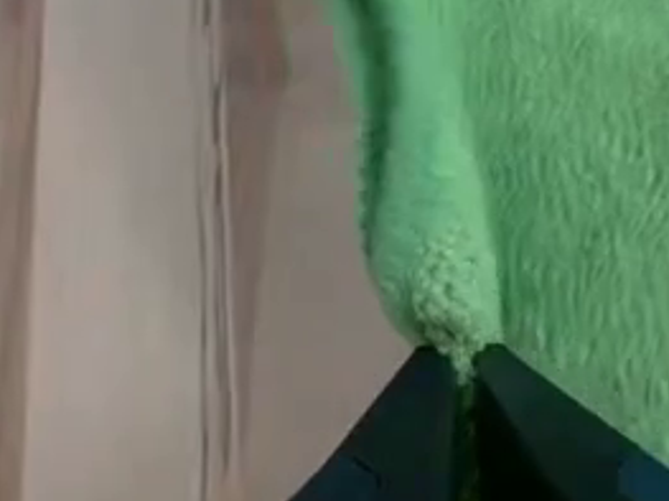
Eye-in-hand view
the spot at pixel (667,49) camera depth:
4.9 inches
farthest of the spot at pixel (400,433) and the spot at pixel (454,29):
the spot at pixel (454,29)
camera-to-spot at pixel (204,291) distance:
5.8 inches
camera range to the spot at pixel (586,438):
3.0 inches
